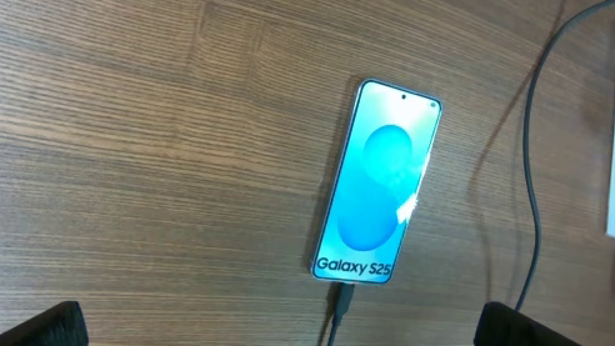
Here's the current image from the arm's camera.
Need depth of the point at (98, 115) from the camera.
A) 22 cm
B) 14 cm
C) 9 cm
A) 22 cm
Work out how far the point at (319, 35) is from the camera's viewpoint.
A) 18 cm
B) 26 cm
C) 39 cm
B) 26 cm
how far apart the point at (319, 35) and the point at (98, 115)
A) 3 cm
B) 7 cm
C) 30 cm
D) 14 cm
D) 14 cm
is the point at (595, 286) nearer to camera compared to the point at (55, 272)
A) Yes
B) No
B) No
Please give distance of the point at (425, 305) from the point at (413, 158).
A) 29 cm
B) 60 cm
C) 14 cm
C) 14 cm
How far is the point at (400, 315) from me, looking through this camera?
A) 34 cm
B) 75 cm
A) 34 cm
